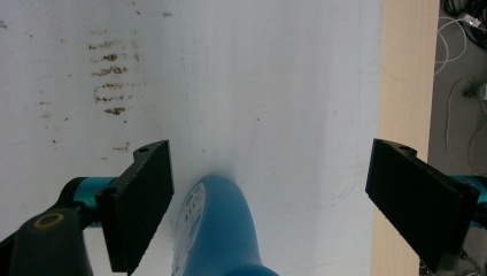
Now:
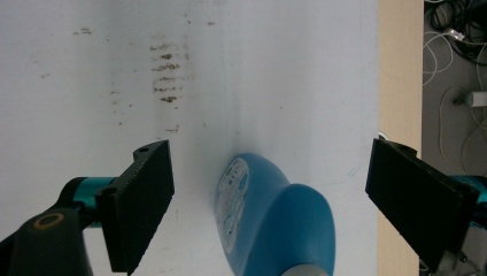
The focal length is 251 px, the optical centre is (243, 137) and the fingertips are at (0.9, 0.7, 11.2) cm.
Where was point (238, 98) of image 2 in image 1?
[203, 108]
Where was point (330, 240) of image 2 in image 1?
out of view
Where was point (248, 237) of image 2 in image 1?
out of view
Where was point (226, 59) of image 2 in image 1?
[188, 59]
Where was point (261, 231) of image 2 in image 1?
out of view
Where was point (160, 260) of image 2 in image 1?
out of view
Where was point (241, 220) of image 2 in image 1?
out of view
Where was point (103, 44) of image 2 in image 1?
[25, 41]
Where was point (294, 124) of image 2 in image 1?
[273, 139]
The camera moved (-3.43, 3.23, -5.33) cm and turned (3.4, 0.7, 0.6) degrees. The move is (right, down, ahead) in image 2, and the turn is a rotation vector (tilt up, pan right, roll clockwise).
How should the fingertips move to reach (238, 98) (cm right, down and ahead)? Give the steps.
Match in image 1: (203, 108)
Lens distortion: small
Without the rotation = (203, 108) rotated by (-3.4, -0.7, -0.6) degrees = (200, 123)
Shift in x = 200 - 238 = -38 px
Pixels from centre = 200 - 243 = -43 px
Depth = (focal length * move right - pixels from centre * move ahead) / shift = (251 * (-3.43) - (-43) * (-5.33)) / (-38) = (-860.93 - 229.19) / (-38) = -1090.12 / (-38) = 28.7 cm
Right of the camera = (x - centre x) * depth / focal length = (238 - 243) * 28.7 / 251 = -0.6 cm
Down from the camera = (y - centre y) * depth / focal length = (98 - 137) * 28.7 / 251 = -4.5 cm
From the fingertips = (right, down, depth) - fingertips = (-0.6, -4.5, 28.7) - (0.9, 0.7, 11.2) = (-1.5, -5.2, 17.5) cm
If I closed now, would that point be between the fingertips? no
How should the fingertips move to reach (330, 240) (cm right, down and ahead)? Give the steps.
Match in image 1: out of view, so can't triangulate
Depth ≈ 14.1 cm
Right of the camera = (x - centre x) * depth / focal length = (330 - 243) * 14.1 / 251 = 4.9 cm
Down from the camera = (y - centre y) * depth / focal length = (240 - 137) * 14.1 / 251 = 5.8 cm
From the fingertips = (right, down, depth) - fingertips = (4.9, 5.8, 14.1) - (0.9, 0.7, 11.2) = (4.0, 5.1, 2.9) cm
If I closed now, would that point be between the fingertips? no
